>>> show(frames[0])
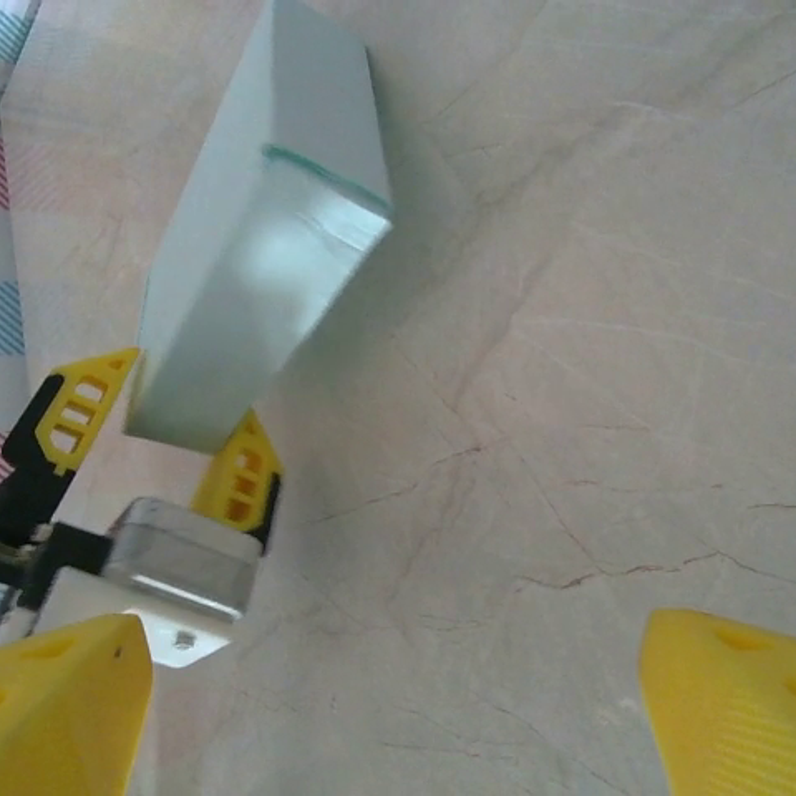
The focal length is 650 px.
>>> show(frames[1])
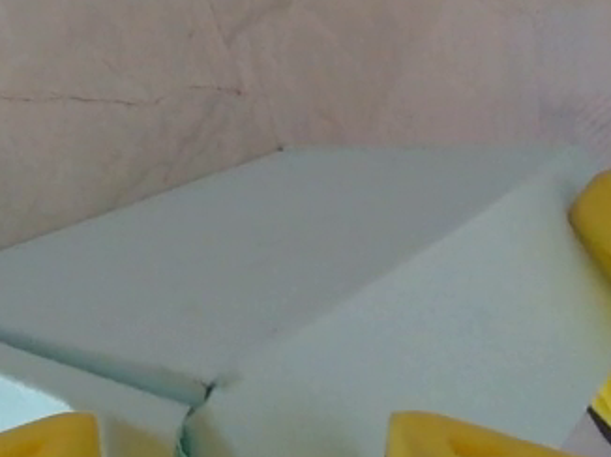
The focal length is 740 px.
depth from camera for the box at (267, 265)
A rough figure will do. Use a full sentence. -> Measured from the camera, the box at (267, 265) is 5 inches away.
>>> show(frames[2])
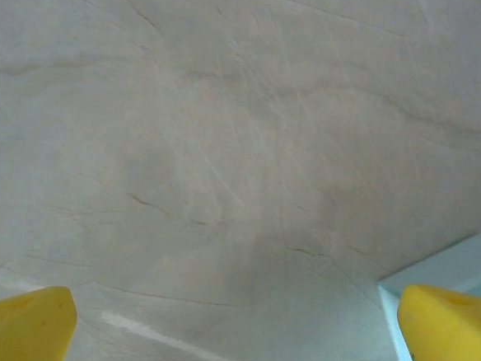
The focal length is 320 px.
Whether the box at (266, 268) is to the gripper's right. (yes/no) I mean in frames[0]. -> No
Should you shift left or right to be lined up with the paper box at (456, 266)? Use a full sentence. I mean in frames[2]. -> The paper box at (456, 266) lies to the gripper's right.
